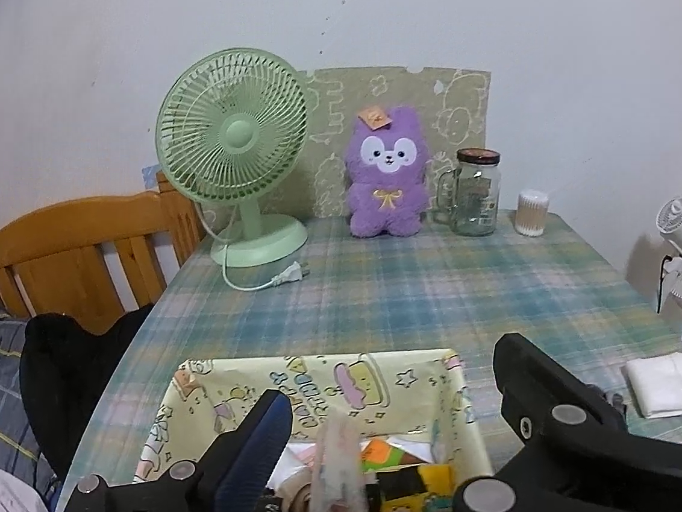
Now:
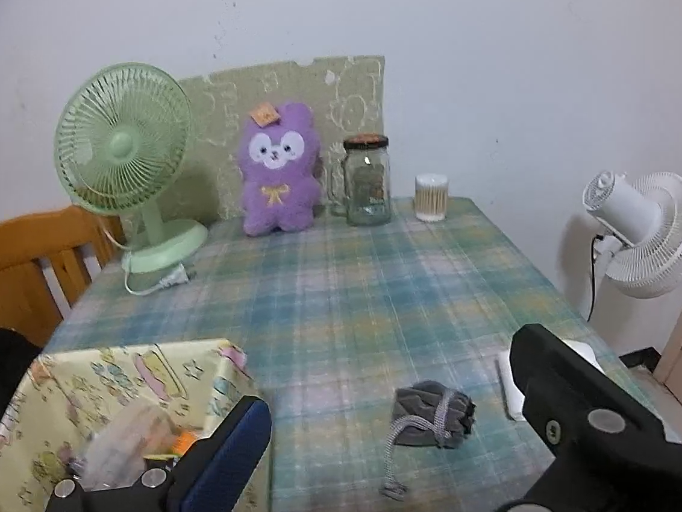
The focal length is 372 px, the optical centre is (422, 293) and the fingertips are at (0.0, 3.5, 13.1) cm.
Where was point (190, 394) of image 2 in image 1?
[392, 402]
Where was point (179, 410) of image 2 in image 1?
[371, 418]
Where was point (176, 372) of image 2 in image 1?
[386, 382]
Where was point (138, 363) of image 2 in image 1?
[340, 373]
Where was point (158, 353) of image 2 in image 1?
[369, 362]
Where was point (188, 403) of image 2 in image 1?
[385, 410]
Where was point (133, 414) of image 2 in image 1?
[337, 426]
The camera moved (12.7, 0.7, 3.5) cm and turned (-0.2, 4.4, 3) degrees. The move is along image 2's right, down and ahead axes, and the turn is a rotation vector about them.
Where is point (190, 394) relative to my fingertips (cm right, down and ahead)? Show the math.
Same point in image 1: (392, 402)
Lens distortion: too large to triangulate
Depth by eye ~ 21.8 cm
Right of the camera ~ -16.4 cm
Down from the camera ~ 7.1 cm
From the fingertips = (right, down, depth) - fingertips = (-16.4, 7.1, 21.8) - (0.0, 3.5, 13.1) = (-16.4, 3.6, 8.7) cm
Is that point where the fingertips would close? no
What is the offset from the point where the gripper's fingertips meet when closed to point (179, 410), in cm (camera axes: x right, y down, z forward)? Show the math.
Same point in image 1: (371, 418)
Lens distortion: too large to triangulate
Depth by eye ~ 22.2 cm
Right of the camera ~ -18.0 cm
Down from the camera ~ 8.7 cm
From the fingertips = (right, down, depth) - fingertips = (-18.0, 8.7, 22.2) - (0.0, 3.5, 13.1) = (-18.0, 5.2, 9.1) cm
Is that point where the fingertips would close? no
